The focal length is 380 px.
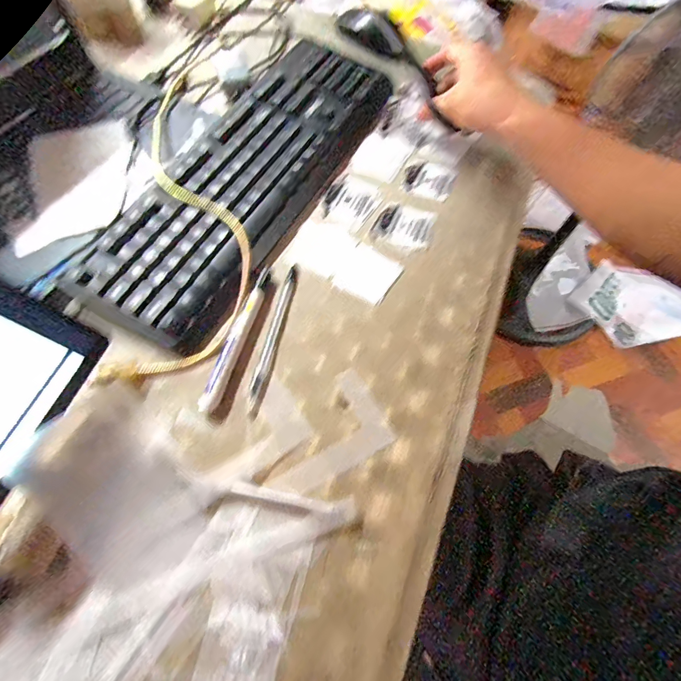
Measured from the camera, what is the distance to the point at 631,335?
125.8cm

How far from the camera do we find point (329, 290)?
374mm

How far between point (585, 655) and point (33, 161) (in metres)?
0.76

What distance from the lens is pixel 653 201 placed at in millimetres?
337

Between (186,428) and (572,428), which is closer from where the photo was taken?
(186,428)

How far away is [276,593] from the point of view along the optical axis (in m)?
0.26

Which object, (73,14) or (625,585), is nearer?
(625,585)

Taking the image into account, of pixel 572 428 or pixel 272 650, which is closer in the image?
pixel 272 650

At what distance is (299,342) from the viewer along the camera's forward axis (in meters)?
0.34

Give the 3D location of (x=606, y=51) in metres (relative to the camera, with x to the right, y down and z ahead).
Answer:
(1.279, -1.386, 1.843)

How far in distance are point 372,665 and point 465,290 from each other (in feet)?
1.00

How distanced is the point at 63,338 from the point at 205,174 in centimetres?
21.1

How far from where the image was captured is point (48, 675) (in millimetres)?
237

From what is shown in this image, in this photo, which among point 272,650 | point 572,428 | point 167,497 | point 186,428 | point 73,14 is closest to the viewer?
point 272,650

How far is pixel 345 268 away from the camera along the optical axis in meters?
0.39

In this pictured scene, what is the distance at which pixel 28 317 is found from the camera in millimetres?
271

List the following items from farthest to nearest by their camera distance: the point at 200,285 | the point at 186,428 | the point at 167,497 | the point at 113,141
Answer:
1. the point at 113,141
2. the point at 200,285
3. the point at 186,428
4. the point at 167,497

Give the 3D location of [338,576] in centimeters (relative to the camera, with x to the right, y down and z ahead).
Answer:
(-0.2, 16.2, 26.5)

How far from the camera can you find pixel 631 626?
1.222ft

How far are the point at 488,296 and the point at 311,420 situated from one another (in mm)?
209

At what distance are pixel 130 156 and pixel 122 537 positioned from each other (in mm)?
382

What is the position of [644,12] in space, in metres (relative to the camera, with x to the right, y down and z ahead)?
(1.304, -1.405, 1.646)

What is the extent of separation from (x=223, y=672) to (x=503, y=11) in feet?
8.19
